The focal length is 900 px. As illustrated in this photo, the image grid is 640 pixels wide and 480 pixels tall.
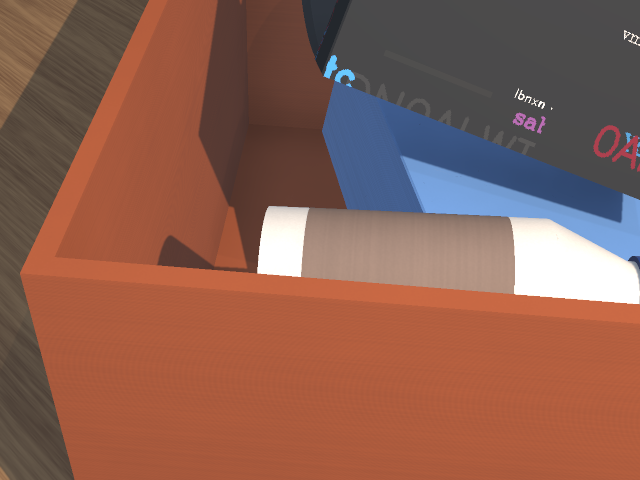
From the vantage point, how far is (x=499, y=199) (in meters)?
0.41

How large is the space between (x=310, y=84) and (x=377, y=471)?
40.7cm

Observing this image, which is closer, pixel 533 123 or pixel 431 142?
pixel 533 123

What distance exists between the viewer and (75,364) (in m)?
0.29

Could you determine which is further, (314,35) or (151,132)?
(314,35)

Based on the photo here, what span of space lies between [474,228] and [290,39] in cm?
36.8

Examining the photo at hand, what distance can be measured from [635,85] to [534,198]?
7.2cm

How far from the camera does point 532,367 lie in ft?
0.89

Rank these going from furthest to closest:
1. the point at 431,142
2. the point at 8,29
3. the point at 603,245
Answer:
the point at 8,29 > the point at 431,142 > the point at 603,245

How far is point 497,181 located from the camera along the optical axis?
0.42 m

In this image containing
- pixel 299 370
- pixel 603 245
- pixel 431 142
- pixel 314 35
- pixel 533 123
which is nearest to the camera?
pixel 299 370

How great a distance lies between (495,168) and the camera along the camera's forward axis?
42.4cm

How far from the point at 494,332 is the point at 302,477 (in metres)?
0.10

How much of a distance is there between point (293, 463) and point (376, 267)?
0.245 feet

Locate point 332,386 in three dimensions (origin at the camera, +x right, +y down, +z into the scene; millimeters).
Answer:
(4, 46, 283)

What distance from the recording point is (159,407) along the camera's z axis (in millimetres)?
298

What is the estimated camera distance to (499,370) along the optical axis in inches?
10.71

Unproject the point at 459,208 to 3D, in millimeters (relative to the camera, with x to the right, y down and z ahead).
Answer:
(61, -14, 396)

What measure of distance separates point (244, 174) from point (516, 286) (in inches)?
14.72

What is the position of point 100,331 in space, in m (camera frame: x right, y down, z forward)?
(-0.067, 0.028, 0.275)

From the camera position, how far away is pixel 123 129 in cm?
33.2

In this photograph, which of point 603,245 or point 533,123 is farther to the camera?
point 603,245

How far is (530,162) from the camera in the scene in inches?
17.10
